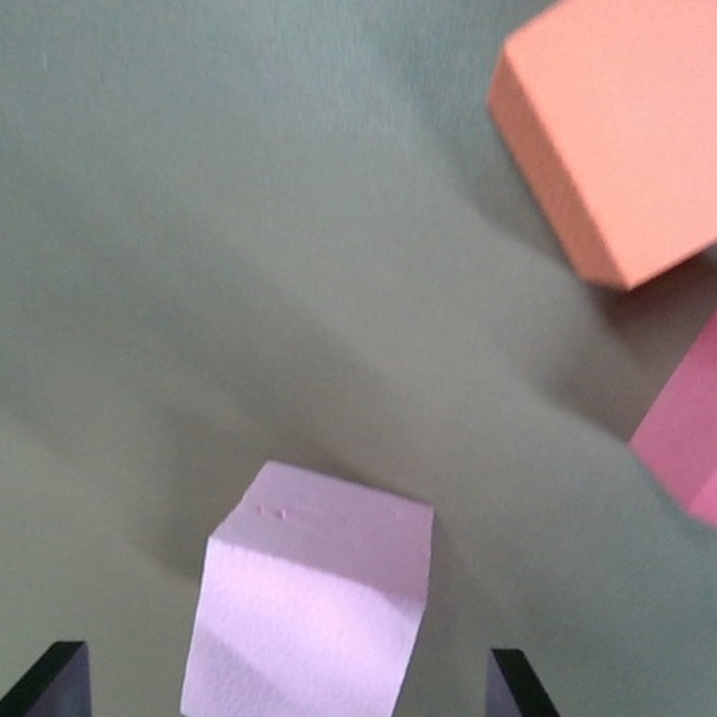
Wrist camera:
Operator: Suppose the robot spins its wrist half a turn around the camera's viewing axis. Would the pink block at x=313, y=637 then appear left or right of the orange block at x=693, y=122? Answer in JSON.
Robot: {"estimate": "right"}
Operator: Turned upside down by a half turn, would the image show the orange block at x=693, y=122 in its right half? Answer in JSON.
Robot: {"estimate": "no"}
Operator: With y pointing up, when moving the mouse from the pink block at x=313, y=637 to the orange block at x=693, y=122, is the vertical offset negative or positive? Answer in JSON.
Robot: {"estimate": "positive"}
